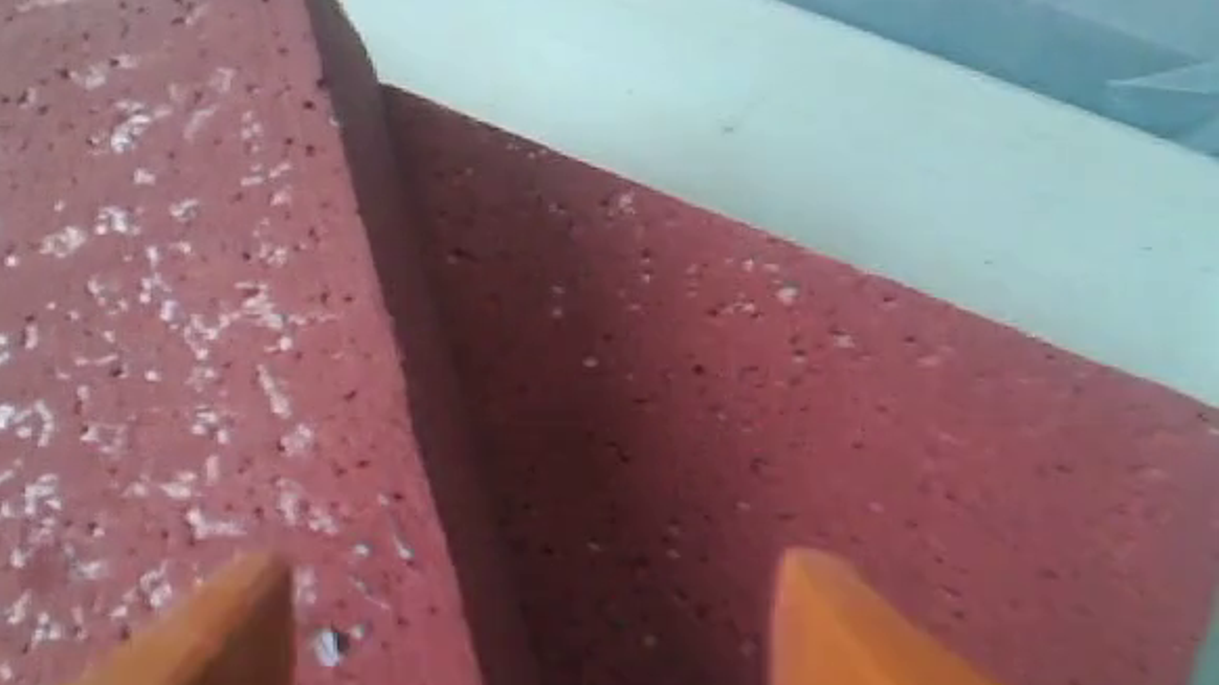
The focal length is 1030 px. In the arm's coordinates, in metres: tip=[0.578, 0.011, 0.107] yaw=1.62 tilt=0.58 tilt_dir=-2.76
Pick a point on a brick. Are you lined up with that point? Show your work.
Brick: at (704, 396)
Where the gripper would land: (624, 597)
Gap right in the image ≈ 0.016 m
Gap up in the image ≈ 0.039 m
Image right, in the arm's axes = (cos(yaw), sin(yaw)) = (cos(1.62), sin(1.62)) = (-0.049, 0.999)
Image up, in the arm's axes = (-sin(yaw), cos(yaw)) = (-0.999, -0.049)
Move = gap right × image right + gap up × image up = 0.016 × (-0.049, 0.999) + 0.039 × (-0.999, -0.049) = (-0.040, 0.014) m
New position = tip + move = (0.578, 0.011) + (-0.040, 0.014) = (0.538, 0.025) m
Distance to move = √((-0.040)² + 0.014²) = 0.042 m
Lined up (within 0.02 m)? 0.042 ≥ 0.02, so no
